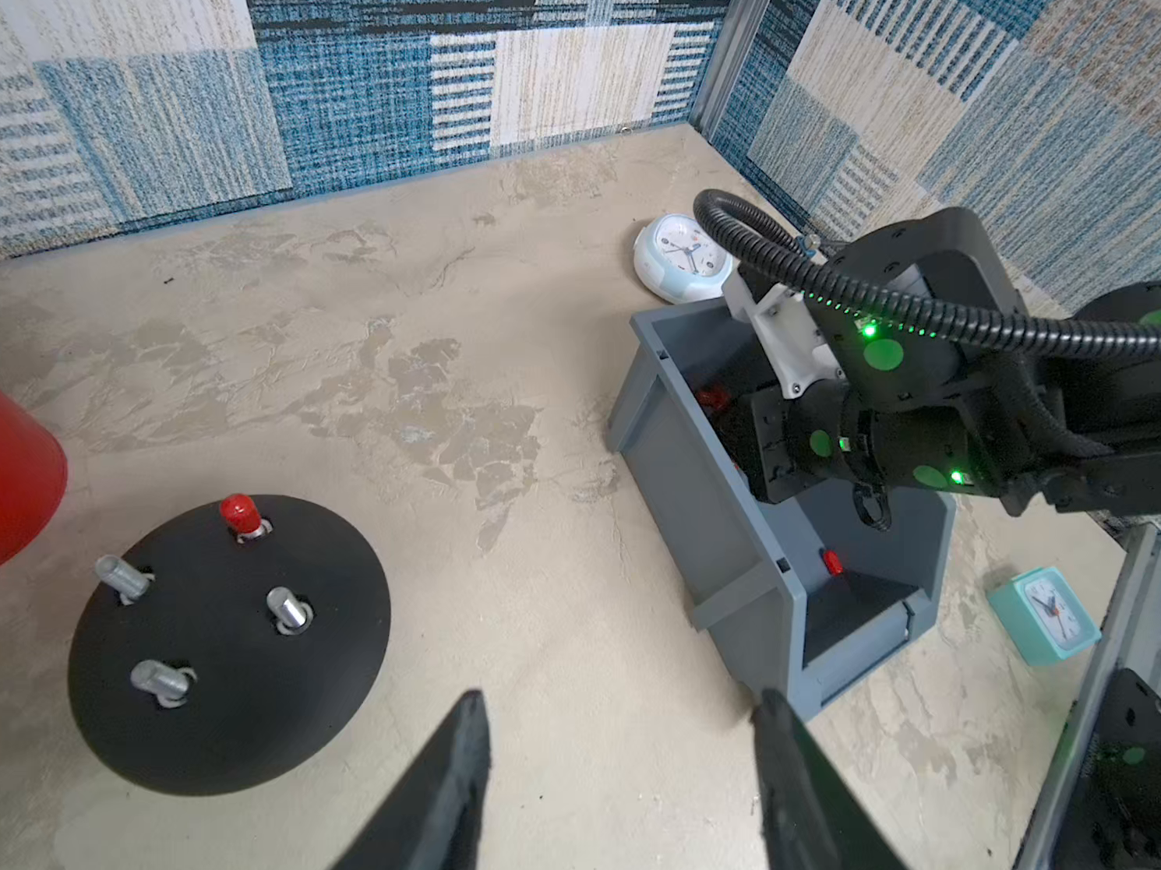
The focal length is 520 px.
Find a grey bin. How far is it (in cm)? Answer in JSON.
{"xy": [767, 602], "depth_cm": 29.5}
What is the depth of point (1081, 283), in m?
0.532
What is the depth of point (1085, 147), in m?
0.491
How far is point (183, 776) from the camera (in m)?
0.195
